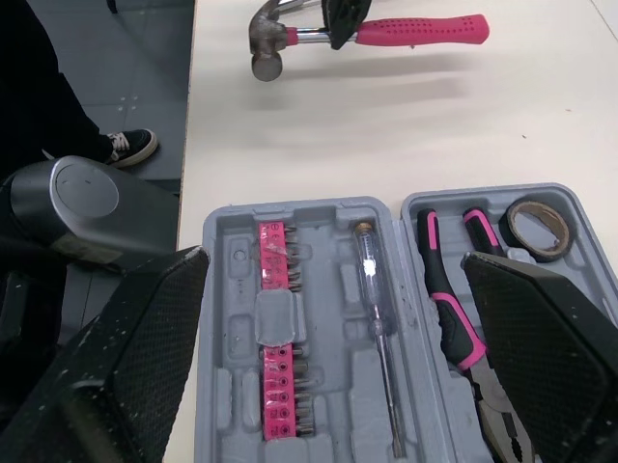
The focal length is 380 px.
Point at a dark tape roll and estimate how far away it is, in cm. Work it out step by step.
Location: (547, 216)
Edges: (506, 213), (570, 248)
Size in pixels = √((570 - 506)² + (248 - 213)²) = 73 px
Real size ≈ 4.5 cm
Depth = focal length × real size / size in pixels = 380 × 4.5 / 73 = 23.4 cm
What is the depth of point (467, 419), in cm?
19.5
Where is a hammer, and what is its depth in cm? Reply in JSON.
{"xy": [271, 38], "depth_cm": 26.6}
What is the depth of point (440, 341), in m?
0.21
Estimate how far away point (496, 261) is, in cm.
8.7
